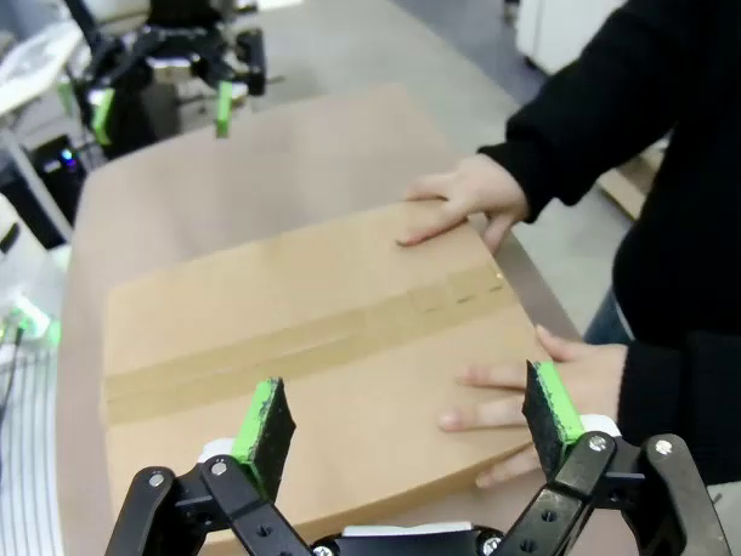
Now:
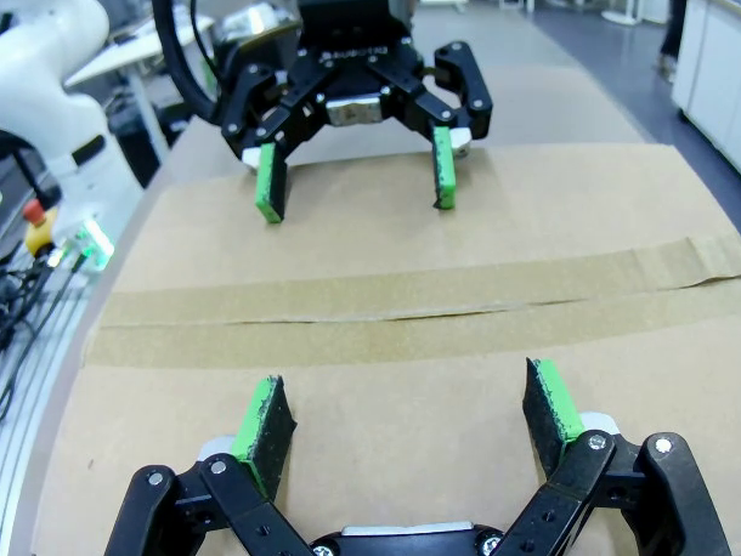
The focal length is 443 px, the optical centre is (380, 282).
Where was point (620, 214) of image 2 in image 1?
[426, 258]
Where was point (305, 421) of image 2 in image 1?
hidden
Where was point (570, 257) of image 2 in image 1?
[394, 299]
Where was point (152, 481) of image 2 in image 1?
on the gripper
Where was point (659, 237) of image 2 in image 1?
[452, 271]
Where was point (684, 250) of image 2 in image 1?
[469, 277]
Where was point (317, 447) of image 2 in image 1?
hidden
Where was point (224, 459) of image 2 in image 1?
on the gripper
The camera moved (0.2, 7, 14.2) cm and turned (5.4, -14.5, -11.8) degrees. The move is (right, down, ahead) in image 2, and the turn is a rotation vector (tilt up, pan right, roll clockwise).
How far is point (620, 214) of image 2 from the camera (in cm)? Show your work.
Match in image 1: (426, 258)
Lens distortion: too large to triangulate
Depth by eye ≈ 21.6 cm
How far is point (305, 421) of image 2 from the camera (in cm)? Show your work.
Match in image 1: hidden, so can't triangulate
Depth by eye ≈ 15.6 cm
